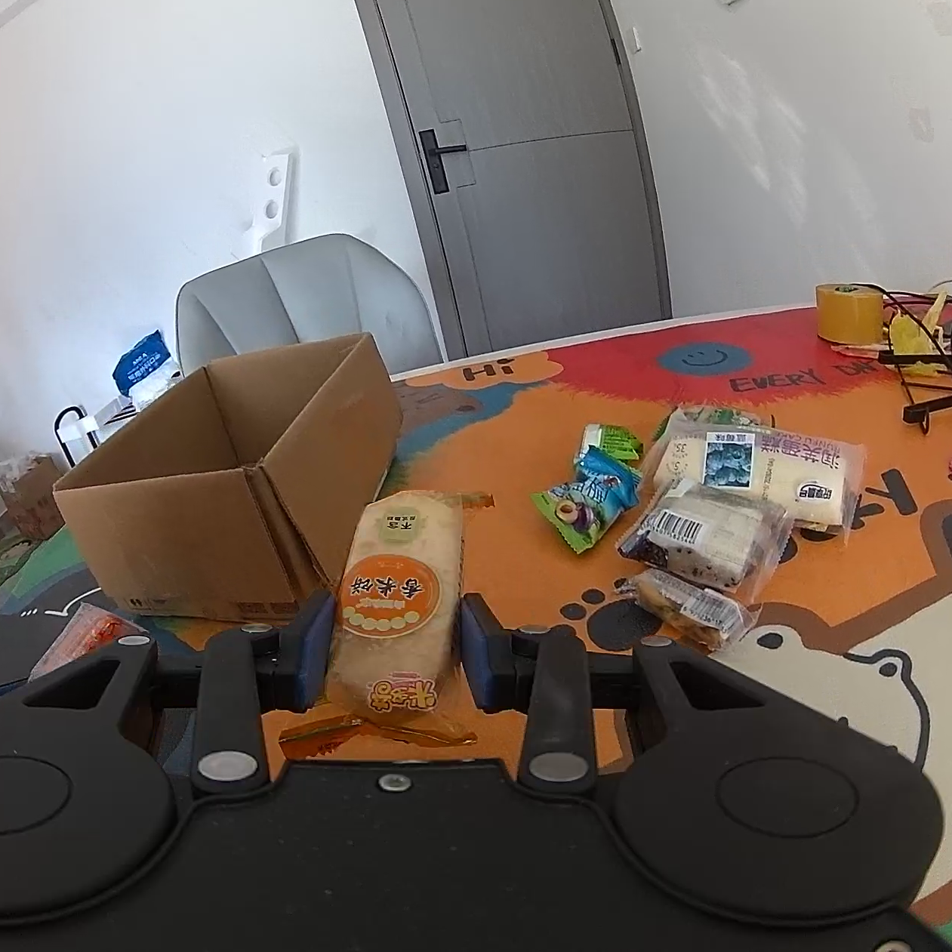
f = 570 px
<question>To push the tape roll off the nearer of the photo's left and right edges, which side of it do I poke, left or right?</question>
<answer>left</answer>
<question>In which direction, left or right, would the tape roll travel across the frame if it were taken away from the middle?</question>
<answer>right</answer>
